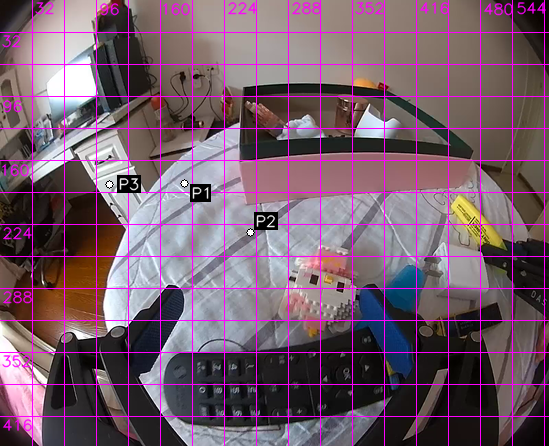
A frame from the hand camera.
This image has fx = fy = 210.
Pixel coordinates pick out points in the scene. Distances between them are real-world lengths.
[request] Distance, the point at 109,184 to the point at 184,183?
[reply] Roughly 0.906 m.
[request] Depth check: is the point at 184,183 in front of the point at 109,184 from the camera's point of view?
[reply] yes
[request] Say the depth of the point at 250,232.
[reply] 0.165 m from the camera.
